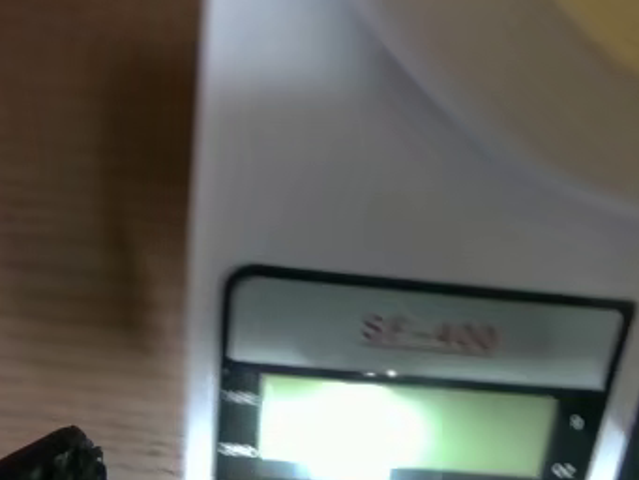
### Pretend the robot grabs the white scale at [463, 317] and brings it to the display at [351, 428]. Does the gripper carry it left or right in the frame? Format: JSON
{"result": "left"}

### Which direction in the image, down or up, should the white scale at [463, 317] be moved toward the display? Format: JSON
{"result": "down"}

